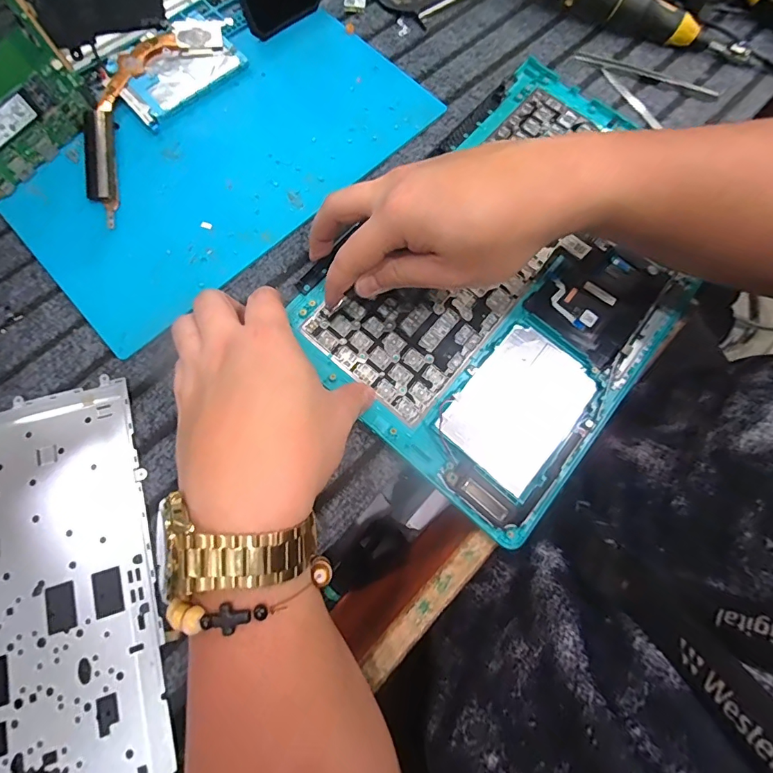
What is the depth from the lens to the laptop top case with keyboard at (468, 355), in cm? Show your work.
Edge pixels: (632, 123), (363, 421)
Real span across the view ≈ 31.1 cm
Span in the image = √((632 − 363)² + (421 − 123)²) = 401 px
Focal length ≈ 440 px
Distance = focal length × real span ÷ span in the image = 440 × 31.1 ÷ 401 = 34.1 cm
